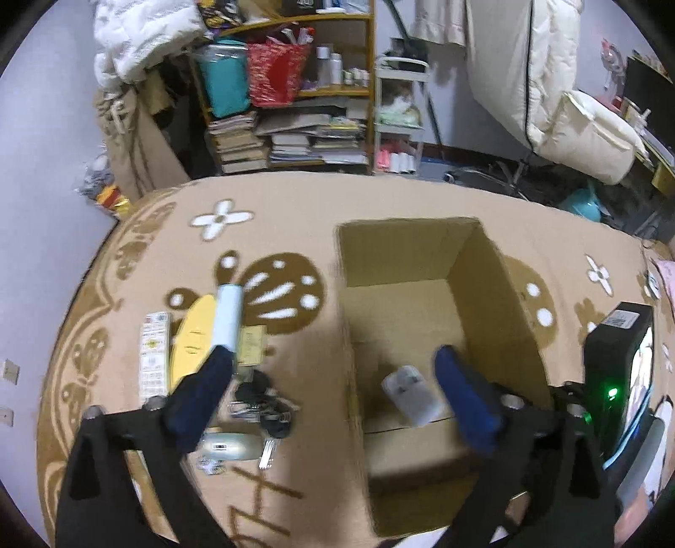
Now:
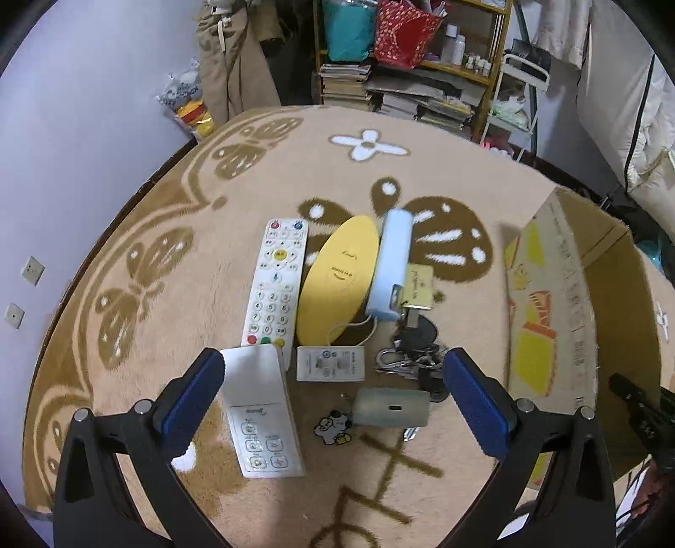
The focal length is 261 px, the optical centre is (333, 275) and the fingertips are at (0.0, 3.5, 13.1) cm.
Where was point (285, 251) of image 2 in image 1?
[154, 340]
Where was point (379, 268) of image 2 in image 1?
[212, 341]
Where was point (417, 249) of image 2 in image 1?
[251, 312]
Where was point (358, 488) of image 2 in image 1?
[241, 507]
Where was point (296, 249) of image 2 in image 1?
[161, 337]
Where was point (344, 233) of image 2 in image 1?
[193, 315]
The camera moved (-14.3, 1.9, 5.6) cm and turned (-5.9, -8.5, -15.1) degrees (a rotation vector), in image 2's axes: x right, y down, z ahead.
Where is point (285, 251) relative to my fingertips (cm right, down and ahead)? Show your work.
Match in image 1: (154, 340)
Lens distortion: too large to triangulate
Depth by eye ≈ 23.5 cm
Right of the camera = (x - centre x) · depth / focal length = (285 - 333) · 23.5 / 261 = -4.3 cm
Down from the camera = (y - centre y) · depth / focal length = (251 - 275) · 23.5 / 261 = -2.2 cm
From the fingertips = (right, down, depth) - fingertips = (-4.3, -2.2, 23.5) - (0.0, 3.5, 13.1) = (-4.3, -5.7, 10.4) cm
Would the fingertips close on that exact spot? no
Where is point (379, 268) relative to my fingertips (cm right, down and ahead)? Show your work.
Match in image 1: (212, 341)
Lens distortion: too large to triangulate
Depth by eye ≈ 22.6 cm
Right of the camera = (x - centre x) · depth / focal length = (379 - 333) · 22.6 / 261 = 4.0 cm
Down from the camera = (y - centre y) · depth / focal length = (268 - 275) · 22.6 / 261 = -0.6 cm
From the fingertips = (right, down, depth) - fingertips = (4.0, -0.6, 22.6) - (0.0, 3.5, 13.1) = (4.0, -4.1, 9.5) cm
Would the fingertips close on that exact spot? no
